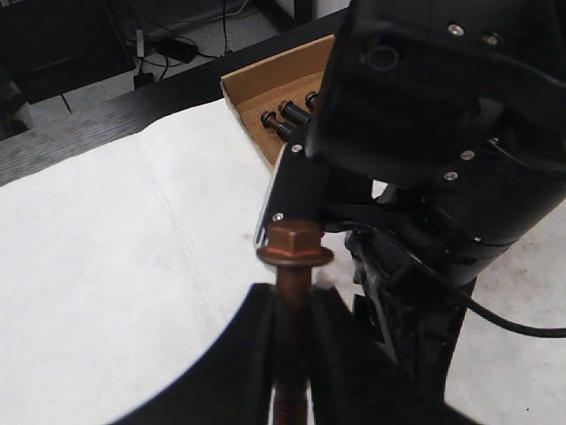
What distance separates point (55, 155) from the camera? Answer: around 501 mm
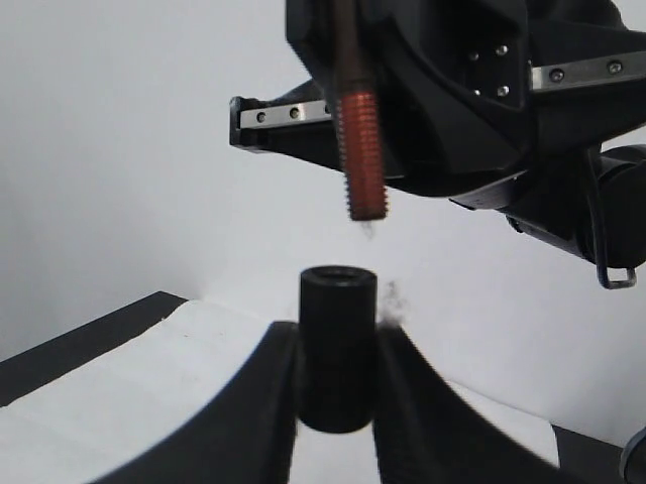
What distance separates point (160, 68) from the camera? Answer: around 736 mm
